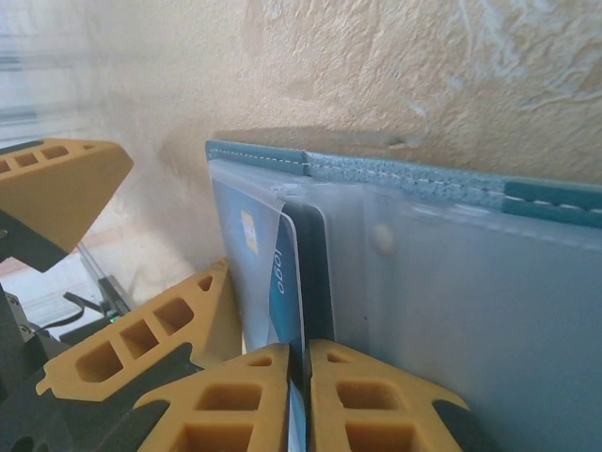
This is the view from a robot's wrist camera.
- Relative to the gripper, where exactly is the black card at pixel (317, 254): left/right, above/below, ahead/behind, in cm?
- 0.4 cm right, 2.6 cm up, 0.7 cm forward.
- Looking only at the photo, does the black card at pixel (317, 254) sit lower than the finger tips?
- No.
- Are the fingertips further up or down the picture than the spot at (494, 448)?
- Up.
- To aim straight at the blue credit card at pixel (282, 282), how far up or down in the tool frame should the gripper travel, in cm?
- 1.6 cm up.
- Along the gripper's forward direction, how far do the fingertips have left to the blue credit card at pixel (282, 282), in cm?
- 0.9 cm.
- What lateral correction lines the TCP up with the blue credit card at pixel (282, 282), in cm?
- 0.5 cm left.
